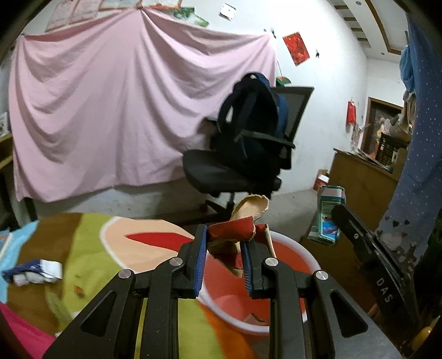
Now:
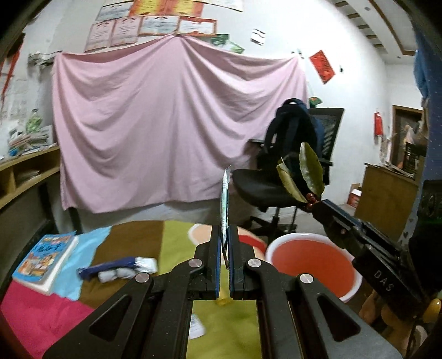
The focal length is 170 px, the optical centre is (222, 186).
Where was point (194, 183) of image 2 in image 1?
[142, 165]
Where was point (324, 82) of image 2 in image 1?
[296, 64]
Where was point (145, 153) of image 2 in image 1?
[93, 135]
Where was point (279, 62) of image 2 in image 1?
[247, 38]
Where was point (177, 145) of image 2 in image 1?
[125, 125]
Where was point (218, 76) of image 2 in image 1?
[175, 50]
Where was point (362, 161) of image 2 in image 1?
[332, 147]
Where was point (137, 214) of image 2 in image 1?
[86, 200]
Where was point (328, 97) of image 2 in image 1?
[299, 79]
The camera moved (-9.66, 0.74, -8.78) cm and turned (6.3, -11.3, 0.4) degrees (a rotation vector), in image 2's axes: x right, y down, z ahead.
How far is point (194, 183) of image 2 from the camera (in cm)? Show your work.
Match in image 1: (142, 165)
Lens distortion: too large to triangulate
Depth: about 110.5 cm
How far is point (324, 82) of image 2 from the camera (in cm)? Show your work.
Match in image 1: (296, 64)
Lens distortion: too large to triangulate
Depth: about 122.3 cm
